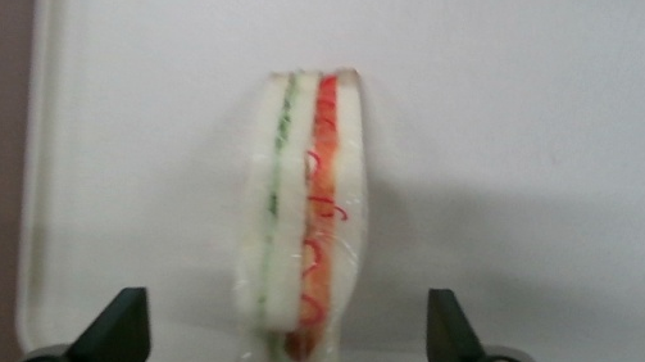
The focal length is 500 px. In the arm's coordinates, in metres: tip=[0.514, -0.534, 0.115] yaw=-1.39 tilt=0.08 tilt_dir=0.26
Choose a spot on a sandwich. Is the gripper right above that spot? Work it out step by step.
Sandwich: at (300, 234)
Where the gripper would land: (299, 259)
Error right in the image ≈ 0.001 m
Error up in the image ≈ 0.009 m
Image right, in the arm's axes = (cos(yaw), sin(yaw)) = (cos(-1.39), sin(-1.39)) = (0.180, -0.984)
Image up, in the arm's axes = (-sin(yaw), cos(yaw)) = (0.984, 0.180)
Move = error right × image right + error up × image up = 0.001 × (0.180, -0.984) + 0.009 × (0.984, 0.180) = (0.009, 0.001) m
Target = tip + move = (0.514, -0.534) + (0.009, 0.001) = (0.523, -0.533) m
Distance to move = √(0.009² + 0.001²) = 0.009 m
Lined up (within 0.02 m)? 0.009 < 0.02, so yes
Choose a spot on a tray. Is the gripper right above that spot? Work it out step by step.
Tray: at (531, 118)
Where the gripper would land: (299, 259)
Error right in the image ≈ 0.122 m
Error up in the image ≈ 0.053 m
Image right, in the arm's axes = (cos(yaw), sin(yaw)) = (cos(-1.39), sin(-1.39)) = (0.180, -0.984)
Image up, in the arm's axes = (-sin(yaw), cos(yaw)) = (0.984, 0.180)
Move = error right × image right + error up × image up = 0.122 × (0.180, -0.984) + 0.053 × (0.984, 0.180) = (0.074, -0.111) m
Target = tip + move = (0.514, -0.534) + (0.074, -0.111) = (0.588, -0.645) m
Distance to move = √(0.074² + (-0.111)²) = 0.133 m
Lined up (within 0.02 m)? 0.133 ≥ 0.02, so no
